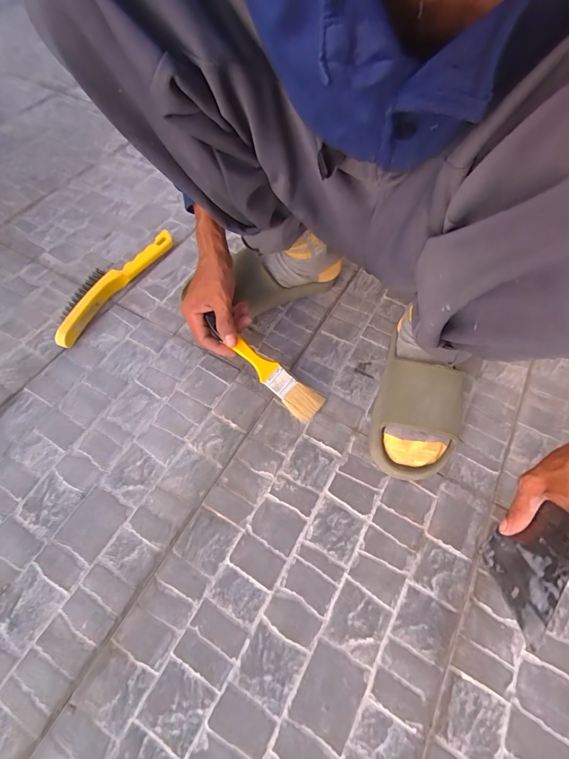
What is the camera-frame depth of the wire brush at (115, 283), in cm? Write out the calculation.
Edges: (54, 340), (166, 230)
Physical span parallel to the image plane ≈ 25.2 cm
Apparent span = √((166 − 54)² + (340 − 230)²) = 157 px
Focal length ≈ 360 px
Distance from the camera = focal length × physical span ÷ apparent span = 360 × 25.2 ÷ 157 = 57.8 cm
